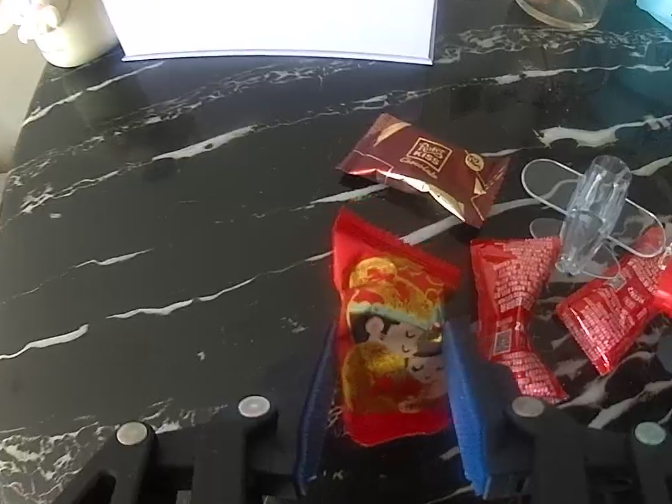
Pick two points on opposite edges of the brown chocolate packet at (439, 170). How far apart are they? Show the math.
Real size ≈ 6.8 cm
Endpoints: (362, 139), (497, 195)
Apparent size = √((497 - 362)² + (195 - 139)²) = 146 px
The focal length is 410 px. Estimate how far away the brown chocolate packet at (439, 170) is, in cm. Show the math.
Distance from the camera = focal length · real size / apparent size = 410 · 6.8 / 146 = 19.1 cm
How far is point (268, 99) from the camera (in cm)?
21.7
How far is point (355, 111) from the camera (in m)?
0.212
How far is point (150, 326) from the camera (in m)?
0.148
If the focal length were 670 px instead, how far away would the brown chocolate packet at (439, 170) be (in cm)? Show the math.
Distance from the camera = focal length · real size / apparent size = 670 · 6.8 / 146 = 31.2 cm
